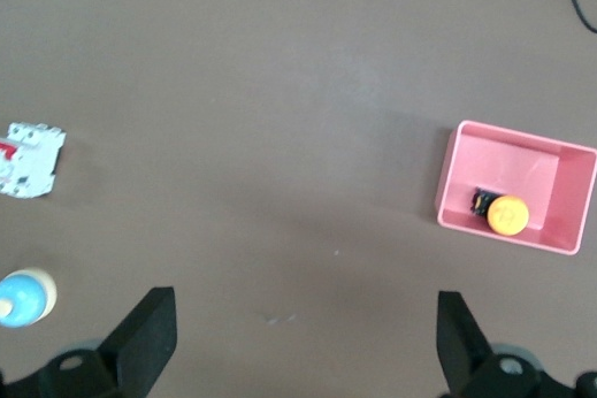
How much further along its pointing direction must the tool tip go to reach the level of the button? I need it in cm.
26

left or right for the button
right

